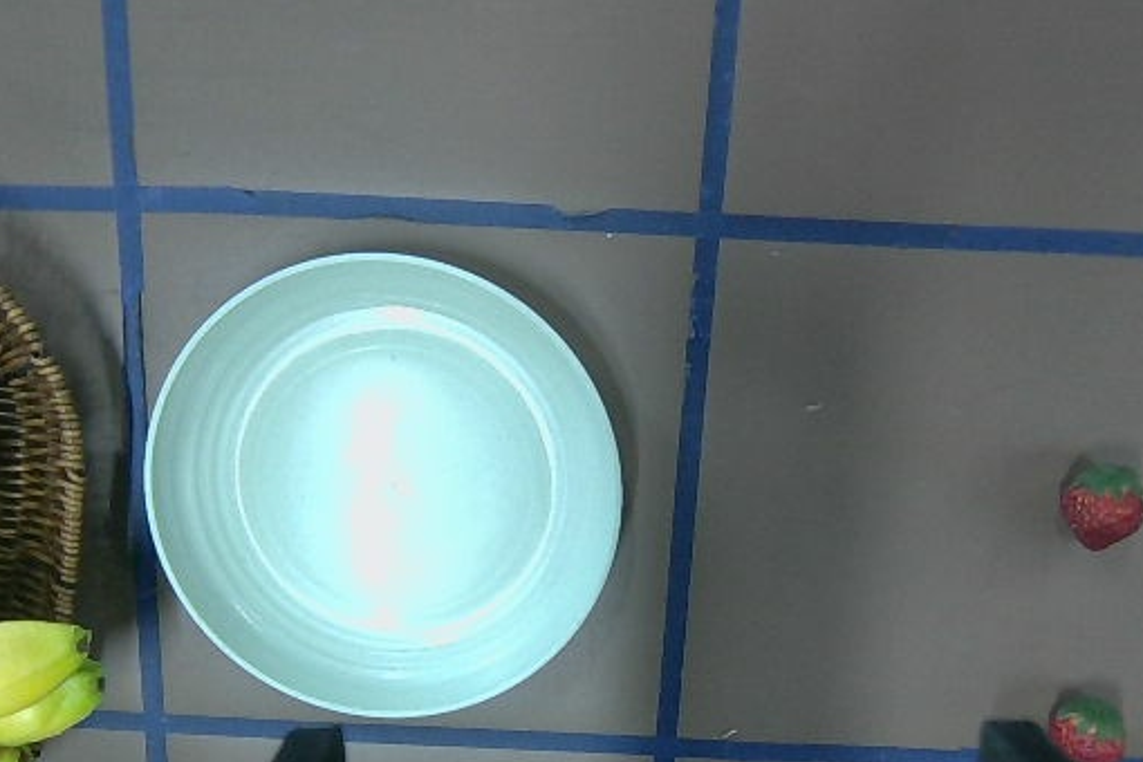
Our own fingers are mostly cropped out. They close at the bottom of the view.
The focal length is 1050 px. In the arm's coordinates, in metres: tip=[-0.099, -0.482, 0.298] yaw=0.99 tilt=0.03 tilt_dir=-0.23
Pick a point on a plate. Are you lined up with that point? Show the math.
Plate: at (384, 471)
Going straight down, the gripper lands at: (620, 419)
Offset right in the image ≈ -0.101 m
Offset up in the image ≈ -0.020 m
Image right, in the arm's axes = (cos(yaw), sin(yaw)) = (cos(0.99), sin(0.99)) = (0.549, 0.836)
Image up, in the arm's axes = (-sin(yaw), cos(yaw)) = (-0.836, 0.549)
Move = offset right × image right + offset up × image up = -0.101 × (0.549, 0.836) + (-0.020) × (-0.836, 0.549) = (-0.039, -0.095) m
Target = tip + move = (-0.099, -0.482) + (-0.039, -0.095) = (-0.138, -0.577) m
Distance to move = √((-0.039)² + (-0.095)²) = 0.103 m
Lined up (within 0.02 m)? 0.103 ≥ 0.02, so no
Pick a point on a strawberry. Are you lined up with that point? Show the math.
Strawberry: at (1101, 496)
Going straight down, the gripper lands at: (620, 419)
Offset right in the image ≈ 0.197 m
Offset up in the image ≈ -0.031 m
Image right, in the arm's axes = (cos(yaw), sin(yaw)) = (cos(0.99), sin(0.99)) = (0.549, 0.836)
Image up, in the arm's axes = (-sin(yaw), cos(yaw)) = (-0.836, 0.549)
Move = offset right × image right + offset up × image up = 0.197 × (0.549, 0.836) + (-0.031) × (-0.836, 0.549) = (0.134, 0.148) m
Target = tip + move = (-0.099, -0.482) + (0.134, 0.148) = (0.035, -0.334) m
Distance to move = √(0.134² + 0.148²) = 0.200 m
Lined up (within 0.02 m)? 0.200 ≥ 0.02, so no
